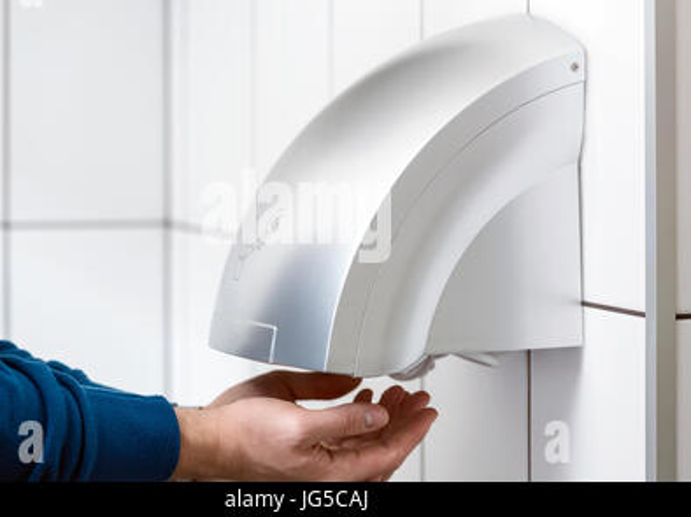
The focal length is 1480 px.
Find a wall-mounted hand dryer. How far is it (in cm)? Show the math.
Location: (432, 205)
Edges: (260, 360), (583, 65)
Span in the image = √((583 − 260)² + (360 − 65)²) = 437 px
Actual span ≈ 29.0 cm
Depth = focal length × actual span / span in the image = 1480 × 29.0 / 437 = 98.2 cm
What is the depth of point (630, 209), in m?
0.955
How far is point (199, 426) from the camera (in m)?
1.026
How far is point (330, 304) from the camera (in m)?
0.940
